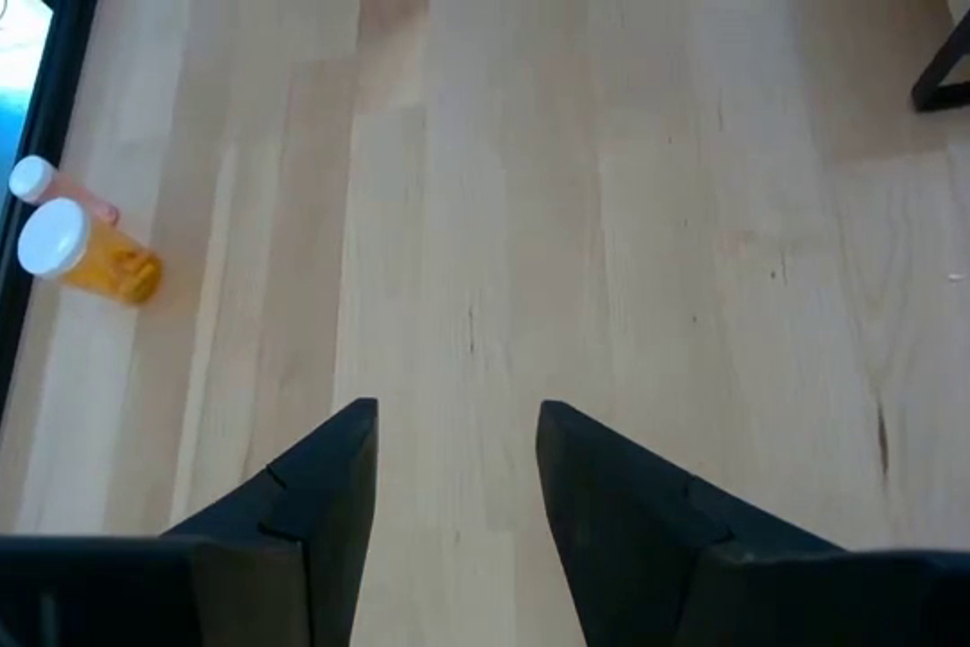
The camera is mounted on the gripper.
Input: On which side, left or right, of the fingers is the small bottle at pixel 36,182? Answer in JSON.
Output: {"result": "left"}
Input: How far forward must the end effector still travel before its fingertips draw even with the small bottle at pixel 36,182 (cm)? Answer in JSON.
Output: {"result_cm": 25.3}
